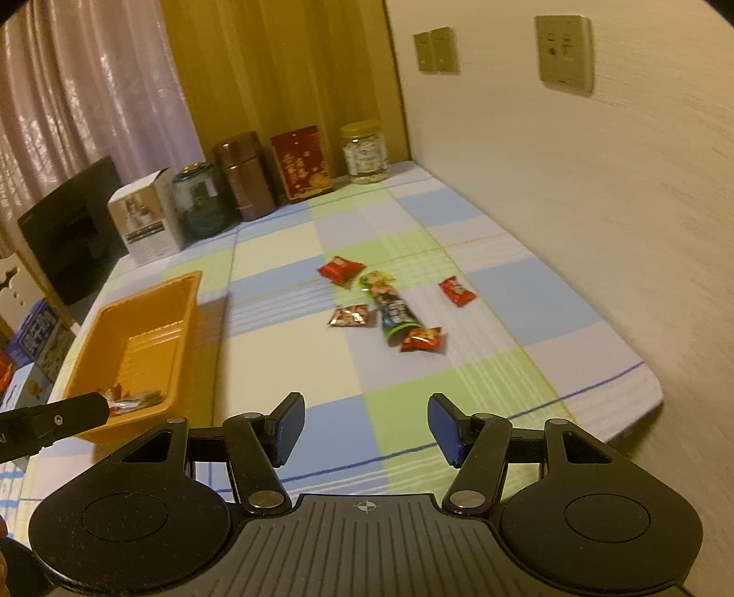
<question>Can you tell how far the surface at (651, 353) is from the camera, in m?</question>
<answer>0.275 metres.</answer>
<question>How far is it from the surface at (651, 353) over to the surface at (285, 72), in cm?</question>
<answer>86.1 centimetres.</answer>
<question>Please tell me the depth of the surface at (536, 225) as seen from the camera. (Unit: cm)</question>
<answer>43.8 centimetres.</answer>
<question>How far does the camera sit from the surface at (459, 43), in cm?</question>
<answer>40.7 centimetres.</answer>
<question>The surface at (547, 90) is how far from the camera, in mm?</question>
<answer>296 millimetres.</answer>
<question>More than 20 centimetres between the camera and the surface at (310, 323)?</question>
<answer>Yes.</answer>
